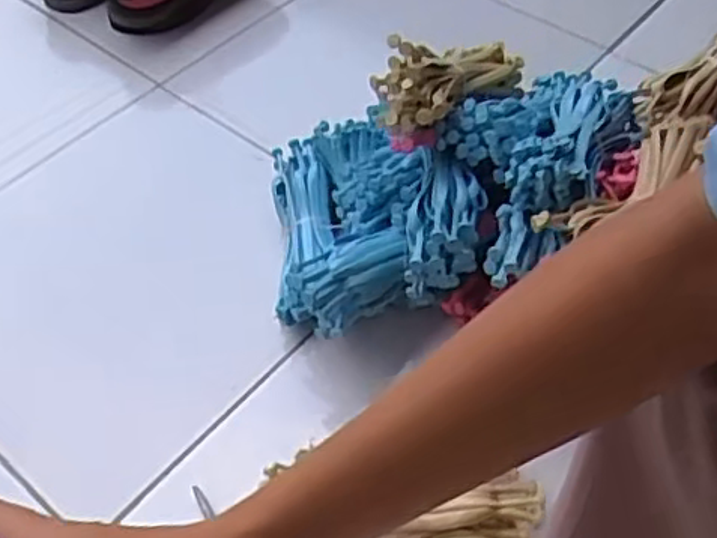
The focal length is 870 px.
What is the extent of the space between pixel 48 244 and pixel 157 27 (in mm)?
294

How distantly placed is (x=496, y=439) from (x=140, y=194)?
746 millimetres

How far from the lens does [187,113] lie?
100.8cm

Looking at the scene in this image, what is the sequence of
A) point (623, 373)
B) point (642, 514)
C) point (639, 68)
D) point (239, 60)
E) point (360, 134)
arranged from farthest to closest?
point (239, 60)
point (639, 68)
point (360, 134)
point (642, 514)
point (623, 373)

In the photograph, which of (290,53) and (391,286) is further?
(290,53)

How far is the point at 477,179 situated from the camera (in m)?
0.741

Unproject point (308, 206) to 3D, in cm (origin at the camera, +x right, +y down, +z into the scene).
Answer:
(-4.7, -6.1, 84.1)

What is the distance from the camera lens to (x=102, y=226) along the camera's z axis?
3.275 ft

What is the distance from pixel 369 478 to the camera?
331 millimetres

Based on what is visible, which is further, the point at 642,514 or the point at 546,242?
the point at 546,242

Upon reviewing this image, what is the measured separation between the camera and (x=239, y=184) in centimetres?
101.6

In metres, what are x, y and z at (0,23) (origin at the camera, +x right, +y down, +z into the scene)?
(-0.473, -0.327, 1.164)

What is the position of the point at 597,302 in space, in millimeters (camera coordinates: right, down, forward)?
(88, 13, 318)

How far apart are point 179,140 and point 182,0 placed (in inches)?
7.96

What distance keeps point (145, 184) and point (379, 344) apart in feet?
1.102

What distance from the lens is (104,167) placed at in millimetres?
974

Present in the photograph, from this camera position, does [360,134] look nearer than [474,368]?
No

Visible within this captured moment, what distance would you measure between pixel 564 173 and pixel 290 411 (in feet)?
1.219

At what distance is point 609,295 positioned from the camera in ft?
1.039

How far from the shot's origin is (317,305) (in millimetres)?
722

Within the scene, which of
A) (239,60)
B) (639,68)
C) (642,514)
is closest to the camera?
(642,514)

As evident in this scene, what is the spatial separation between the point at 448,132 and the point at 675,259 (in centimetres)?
44.6

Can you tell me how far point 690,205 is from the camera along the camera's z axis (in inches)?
12.09
